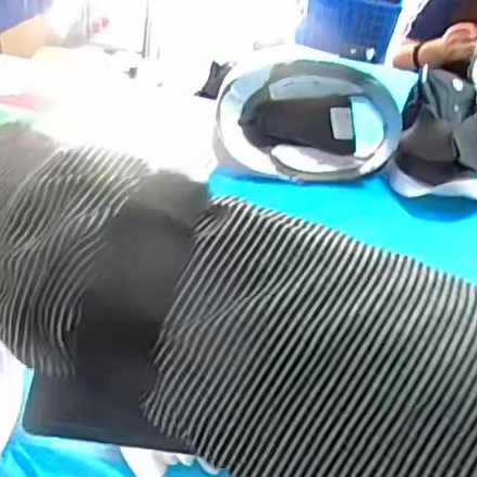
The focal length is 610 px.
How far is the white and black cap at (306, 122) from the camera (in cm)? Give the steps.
Opposite edges: (215, 113), (400, 113)
True size ≈ 27.0 cm
Size in the image = 400 - 215 = 185 px
Depth = focal length · true size / size in the image = 610 · 27.0 / 185 = 89.0 cm
